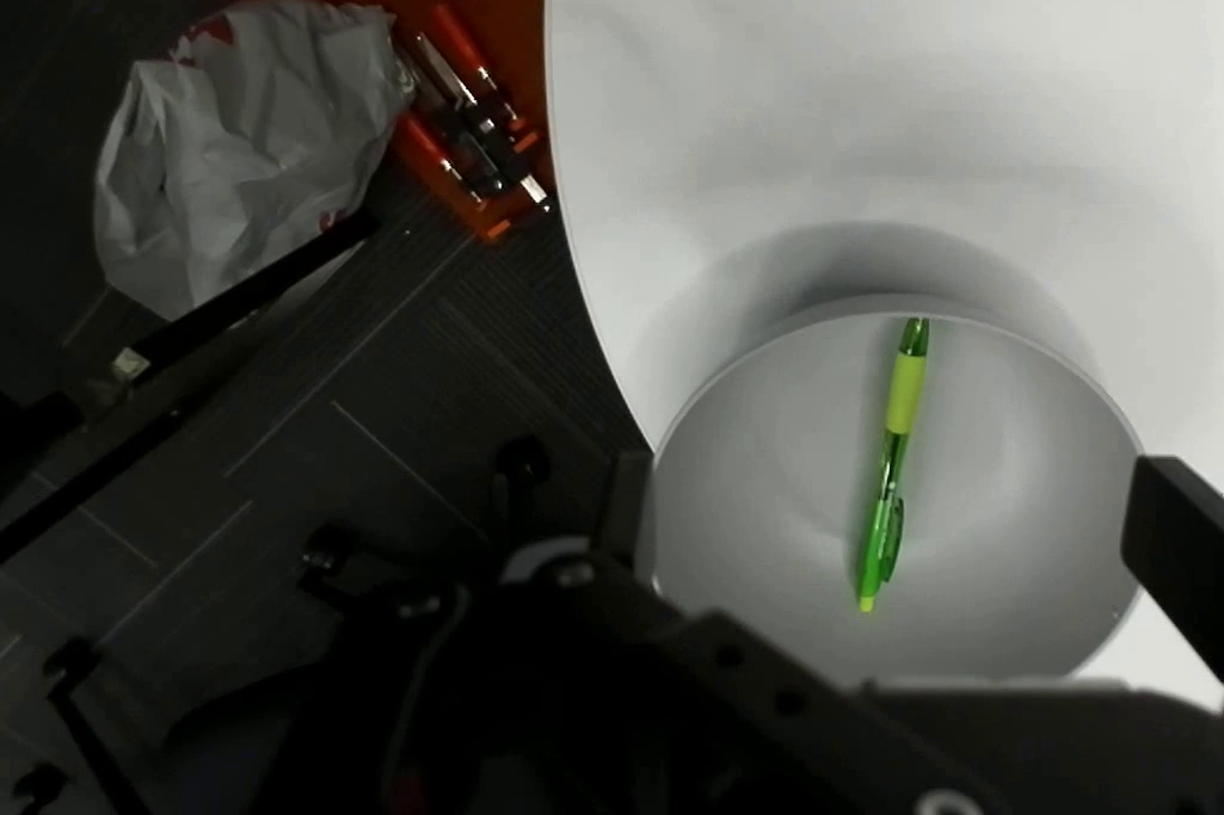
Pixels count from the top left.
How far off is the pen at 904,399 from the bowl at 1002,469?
Best guess: 5 centimetres.
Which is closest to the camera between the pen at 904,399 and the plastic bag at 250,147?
That would be the pen.
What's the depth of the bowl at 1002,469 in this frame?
It's 34 centimetres away.
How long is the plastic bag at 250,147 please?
Roughly 34 centimetres at its longest.
